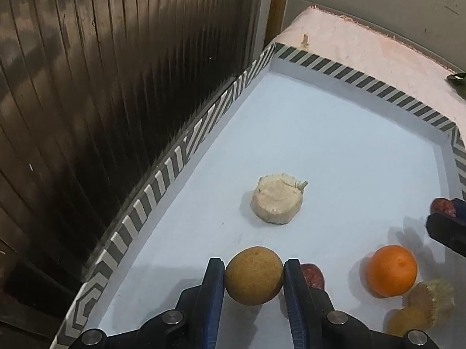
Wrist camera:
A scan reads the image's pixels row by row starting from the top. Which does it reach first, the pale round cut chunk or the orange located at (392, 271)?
the pale round cut chunk
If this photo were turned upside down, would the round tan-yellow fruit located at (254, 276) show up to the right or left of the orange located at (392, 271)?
right
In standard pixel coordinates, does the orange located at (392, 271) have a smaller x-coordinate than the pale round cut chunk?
no
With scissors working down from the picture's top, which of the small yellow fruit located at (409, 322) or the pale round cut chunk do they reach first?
the pale round cut chunk
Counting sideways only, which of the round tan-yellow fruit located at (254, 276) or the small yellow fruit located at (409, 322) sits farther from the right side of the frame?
the round tan-yellow fruit
